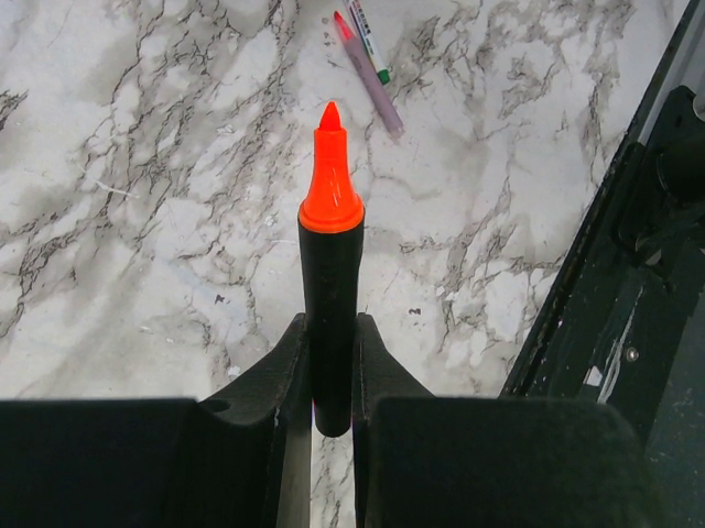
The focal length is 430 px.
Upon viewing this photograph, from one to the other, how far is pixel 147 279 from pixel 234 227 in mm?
63

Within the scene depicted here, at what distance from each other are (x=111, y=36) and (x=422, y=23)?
234 mm

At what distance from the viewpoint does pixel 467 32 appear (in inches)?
14.56

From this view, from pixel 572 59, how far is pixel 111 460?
18.98 inches

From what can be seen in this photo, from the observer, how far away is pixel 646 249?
1.271 ft

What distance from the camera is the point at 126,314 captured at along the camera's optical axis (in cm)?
25.9

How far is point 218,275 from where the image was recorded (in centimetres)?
27.9

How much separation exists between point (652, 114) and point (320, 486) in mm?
462

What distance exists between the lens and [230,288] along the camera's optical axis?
0.280 m

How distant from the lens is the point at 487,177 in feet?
1.163

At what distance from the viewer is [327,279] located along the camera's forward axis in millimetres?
111

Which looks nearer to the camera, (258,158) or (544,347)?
(258,158)

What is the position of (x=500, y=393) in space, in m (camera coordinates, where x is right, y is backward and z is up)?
(0.111, -0.331, -0.095)

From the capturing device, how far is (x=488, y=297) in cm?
33.8

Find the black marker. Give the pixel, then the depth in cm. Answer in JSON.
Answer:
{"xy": [331, 275], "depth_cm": 11.0}

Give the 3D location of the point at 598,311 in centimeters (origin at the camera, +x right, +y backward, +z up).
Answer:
(20.9, -37.0, -3.7)

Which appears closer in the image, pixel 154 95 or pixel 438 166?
pixel 154 95

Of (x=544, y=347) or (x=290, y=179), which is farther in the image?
(x=544, y=347)
